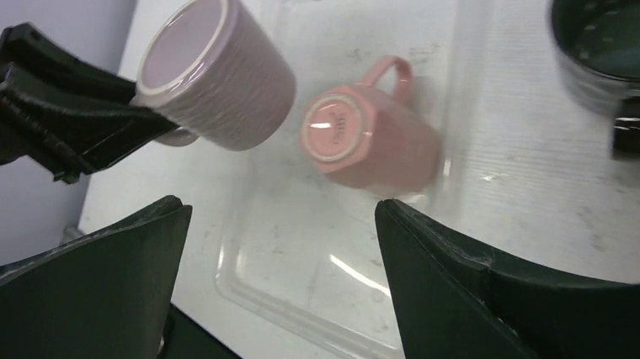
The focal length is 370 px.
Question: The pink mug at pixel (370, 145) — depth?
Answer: Somewhere near 23.5 cm.

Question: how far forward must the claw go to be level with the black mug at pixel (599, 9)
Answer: 14.9 cm forward.

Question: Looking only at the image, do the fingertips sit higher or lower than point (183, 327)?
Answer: In the image, the fingertips appear higher than point (183, 327).

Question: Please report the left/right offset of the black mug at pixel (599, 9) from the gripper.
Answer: Should be 21.0 cm to the right.

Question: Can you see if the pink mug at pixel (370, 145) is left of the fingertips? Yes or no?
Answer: No

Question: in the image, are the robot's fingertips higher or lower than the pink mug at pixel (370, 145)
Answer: In the image, the robot's fingertips appear lower than the pink mug at pixel (370, 145).

